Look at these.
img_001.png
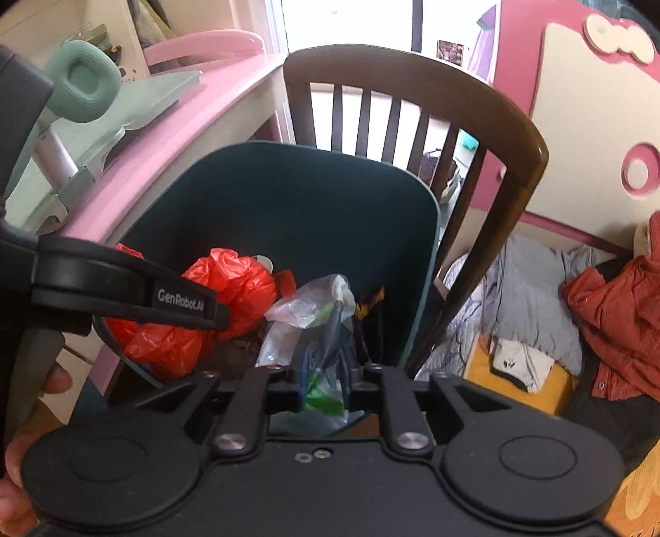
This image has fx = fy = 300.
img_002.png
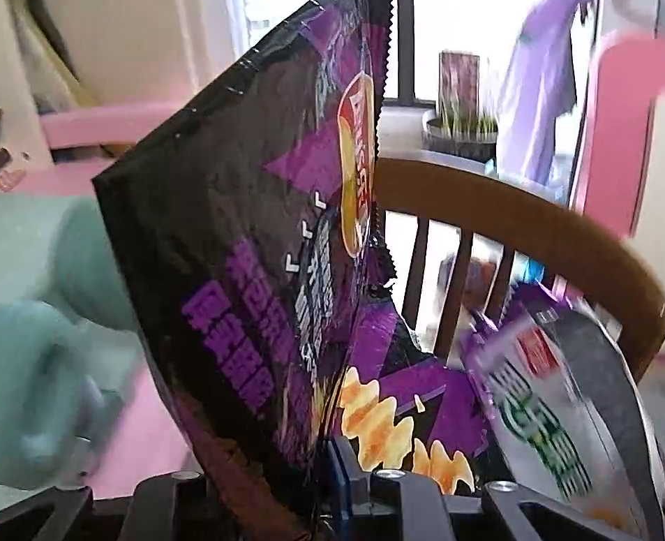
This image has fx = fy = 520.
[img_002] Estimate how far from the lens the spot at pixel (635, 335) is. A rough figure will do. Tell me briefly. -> Maybe 39 centimetres.
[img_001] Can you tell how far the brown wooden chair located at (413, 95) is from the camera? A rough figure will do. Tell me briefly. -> Maybe 36 centimetres.
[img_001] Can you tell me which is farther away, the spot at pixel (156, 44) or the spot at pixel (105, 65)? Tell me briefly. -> Probably the spot at pixel (156, 44).
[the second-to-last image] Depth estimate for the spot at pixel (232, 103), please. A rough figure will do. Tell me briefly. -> Estimated at 36 centimetres.
